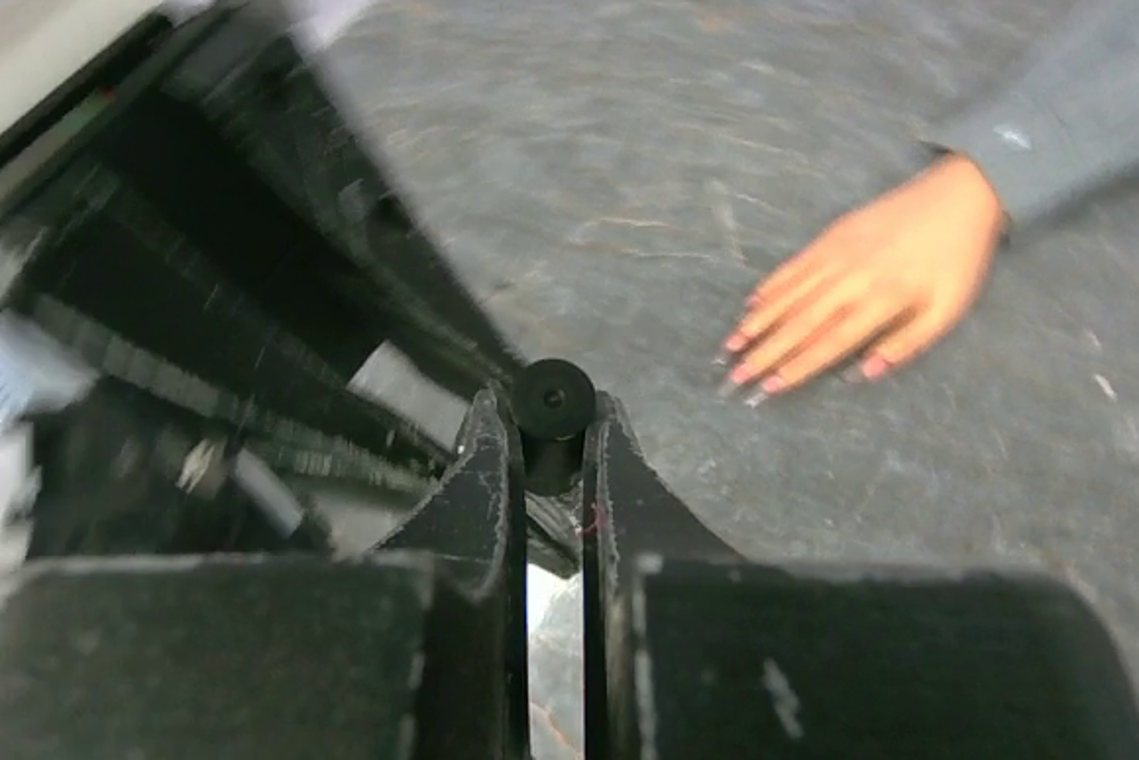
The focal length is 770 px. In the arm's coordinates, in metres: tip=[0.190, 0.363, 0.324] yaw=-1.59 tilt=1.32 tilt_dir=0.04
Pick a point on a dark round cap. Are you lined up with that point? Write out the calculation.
Dark round cap: at (550, 397)
Going straight down, the gripper lands at: (561, 413)
Gap right in the image ≈ 0.003 m
Gap up in the image ≈ -0.003 m
Image right, in the arm's axes = (cos(yaw), sin(yaw)) = (cos(-1.59), sin(-1.59)) = (-0.019, -1.000)
Image up, in the arm's axes = (-sin(yaw), cos(yaw)) = (1.000, -0.019)
Move = gap right × image right + gap up × image up = 0.003 × (-0.019, -1.000) + (-0.003) × (1.000, -0.019) = (-0.003, -0.003) m
New position = tip + move = (0.190, 0.363) + (-0.003, -0.003) = (0.187, 0.360) m
Distance to move = √((-0.003)² + (-0.003)²) = 0.004 m
Lined up (within 0.02 m)? 0.004 < 0.02, so yes
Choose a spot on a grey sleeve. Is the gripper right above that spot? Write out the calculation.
Grey sleeve: at (1100, 107)
Going straight down, the gripper lands at: (561, 413)
Gap right in the image ≈ 0.248 m
Gap up in the image ≈ 0.235 m
Image right, in the arm's axes = (cos(yaw), sin(yaw)) = (cos(-1.59), sin(-1.59)) = (-0.019, -1.000)
Image up, in the arm's axes = (-sin(yaw), cos(yaw)) = (1.000, -0.019)
Move = gap right × image right + gap up × image up = 0.248 × (-0.019, -1.000) + 0.235 × (1.000, -0.019) = (0.230, -0.252) m
New position = tip + move = (0.190, 0.363) + (0.230, -0.252) = (0.420, 0.111) m
Distance to move = √(0.230² + (-0.252)²) = 0.341 m
Lined up (within 0.02 m)? 0.341 ≥ 0.02, so no
